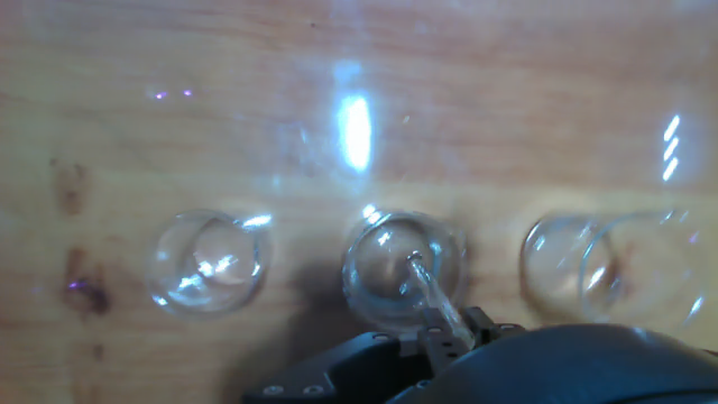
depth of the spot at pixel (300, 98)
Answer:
42.1 centimetres
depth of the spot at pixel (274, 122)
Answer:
42.0 centimetres
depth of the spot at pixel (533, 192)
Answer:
43.5 centimetres
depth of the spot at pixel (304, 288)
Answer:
42.6 centimetres
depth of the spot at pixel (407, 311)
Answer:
42.6 centimetres
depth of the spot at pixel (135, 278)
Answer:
41.7 centimetres
